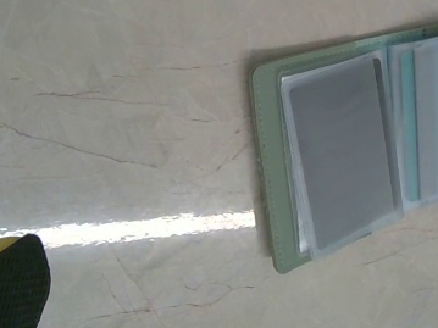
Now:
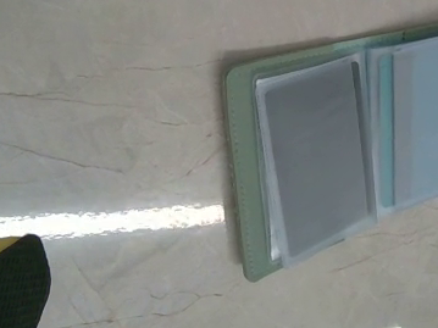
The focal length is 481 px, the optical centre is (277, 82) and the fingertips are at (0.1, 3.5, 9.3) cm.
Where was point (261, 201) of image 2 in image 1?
[289, 195]
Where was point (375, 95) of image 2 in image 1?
[397, 91]
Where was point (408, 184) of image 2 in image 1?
[433, 179]
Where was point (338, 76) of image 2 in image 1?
[360, 72]
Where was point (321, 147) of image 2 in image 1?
[345, 142]
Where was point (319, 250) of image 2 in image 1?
[346, 243]
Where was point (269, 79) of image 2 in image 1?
[293, 76]
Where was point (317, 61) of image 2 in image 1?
[339, 58]
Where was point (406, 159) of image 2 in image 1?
[431, 153]
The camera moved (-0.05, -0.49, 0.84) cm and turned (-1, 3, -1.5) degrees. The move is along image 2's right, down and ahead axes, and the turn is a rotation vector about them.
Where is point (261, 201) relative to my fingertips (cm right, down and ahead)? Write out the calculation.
Same point in image 1: (289, 195)
Lens distortion: small
Corrected for the turn = (289, 195) rotated by (1, -3, 1.5) degrees = (261, 186)
Shift in y = 186 - 201 = -15 px
Pixels from centre = 186 - 82 = 104 px
Depth = (focal length * move down - pixels from centre * move ahead) / shift = (481 * (-0.49) - 104 * 0.84) / (-15) = (-235.69 - 87.36) / (-15) = -323.05 / (-15) = 21.5 cm
Right of the camera = (x - centre x) * depth / focal length = (261 - 277) * 21.5 / 481 = -0.7 cm
Down from the camera = (y - centre y) * depth / focal length = (201 - 82) * 21.5 / 481 = 5.3 cm
From the fingertips = (right, down, depth) - fingertips = (-0.7, 5.3, 21.5) - (0.1, 3.5, 9.3) = (-0.8, 1.8, 12.2) cm
Between the fingers? no
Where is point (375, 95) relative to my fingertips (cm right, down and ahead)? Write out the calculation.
Same point in image 1: (397, 91)
Lens distortion: small
Corrected for the turn = (397, 91) rotated by (1, -3, 1.5) degrees = (370, 85)
Shift in y = 85 - 95 = -10 px
Pixels from centre = 85 - 82 = 3 px
Depth = (focal length * move down - pixels from centre * move ahead) / shift = (481 * (-0.49) - 3 * 0.84) / (-10) = (-235.69 - 2.52) / (-10) = -238.21 / (-10) = 23.8 cm
Right of the camera = (x - centre x) * depth / focal length = (375 - 277) * 23.8 / 481 = 4.8 cm
Down from the camera = (y - centre y) * depth / focal length = (95 - 82) * 23.8 / 481 = 0.6 cm
From the fingertips = (right, down, depth) - fingertips = (4.8, 0.6, 23.8) - (0.1, 3.5, 9.3) = (4.7, -2.9, 14.5) cm
Between the fingers? no
